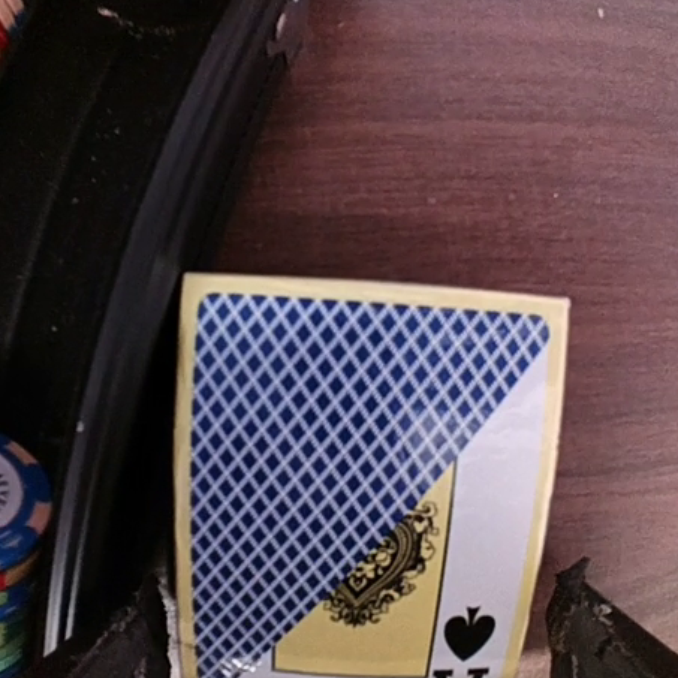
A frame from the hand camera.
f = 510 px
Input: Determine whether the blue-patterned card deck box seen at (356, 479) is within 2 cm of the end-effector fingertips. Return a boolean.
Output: False
